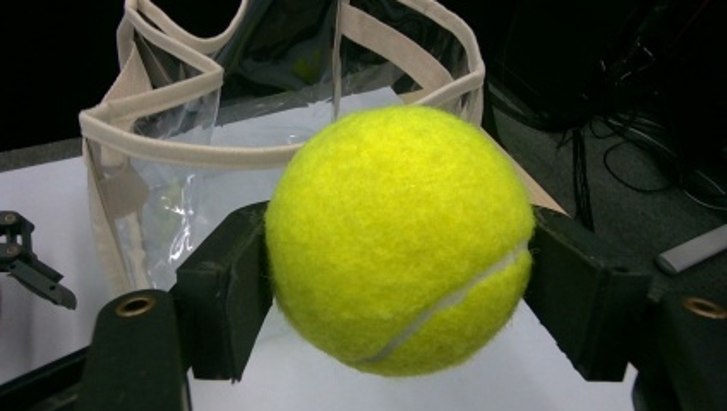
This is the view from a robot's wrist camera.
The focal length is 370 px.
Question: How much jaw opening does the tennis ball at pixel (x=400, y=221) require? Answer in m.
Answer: The breadth of the tennis ball at pixel (x=400, y=221) is about 0.058 m.

